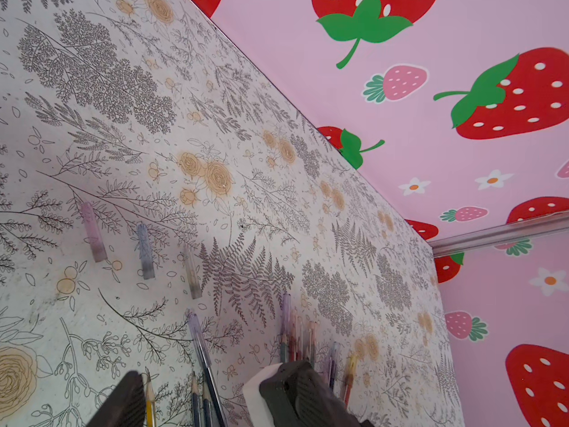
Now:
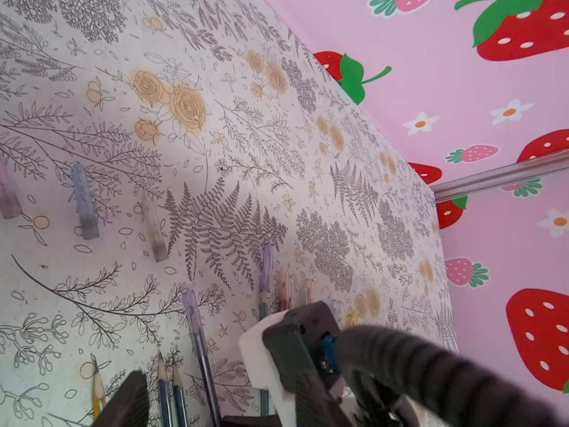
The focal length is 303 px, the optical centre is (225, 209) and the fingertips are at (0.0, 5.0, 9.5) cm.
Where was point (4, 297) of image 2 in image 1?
[92, 318]
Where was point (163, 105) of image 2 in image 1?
[200, 177]
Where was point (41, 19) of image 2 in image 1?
[122, 120]
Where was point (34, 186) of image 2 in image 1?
[114, 239]
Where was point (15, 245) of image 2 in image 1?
[100, 281]
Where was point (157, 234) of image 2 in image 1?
[194, 277]
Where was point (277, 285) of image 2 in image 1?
[287, 324]
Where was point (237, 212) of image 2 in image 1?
[253, 262]
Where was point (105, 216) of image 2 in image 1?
[158, 262]
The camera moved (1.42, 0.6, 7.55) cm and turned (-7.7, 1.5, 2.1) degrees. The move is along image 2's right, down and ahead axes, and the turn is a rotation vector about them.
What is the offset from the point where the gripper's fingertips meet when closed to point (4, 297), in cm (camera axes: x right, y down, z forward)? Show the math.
In image 1: (92, 318)
Lens distortion: small
Corrected for the turn = (92, 318) rotated by (7.7, -1.5, -2.1) degrees = (91, 280)
Parallax in x = 91 - 4 = 87 px
Pixels from centre = 91 - 225 = -134 px
Depth = (focal length × move right - pixels from centre × move ahead) / parallax = (303 × 1.42 - (-134) × 7.55) / 87 = (430.26 - (-1011.7)) / 87 = 1441.96 / 87 = 16.6 cm
Right of the camera ≈ -12.1 cm
Down from the camera ≈ 4.5 cm
From the fingertips = (right, down, depth) - fingertips = (-12.1, 4.5, 16.6) - (0.0, 5.0, 9.5) = (-12.1, -0.5, 7.1) cm
Between the fingers? no
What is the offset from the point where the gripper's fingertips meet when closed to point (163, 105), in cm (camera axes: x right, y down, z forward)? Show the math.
In image 1: (200, 177)
Lens distortion: small, but non-square pixels can throw off triangulation
Depth ≈ 26.7 cm
Right of the camera ≈ -5.4 cm
Down from the camera ≈ -8.6 cm
From the fingertips = (right, down, depth) - fingertips = (-5.4, -8.6, 26.7) - (0.0, 5.0, 9.5) = (-5.4, -13.6, 17.2) cm
Between the fingers? no
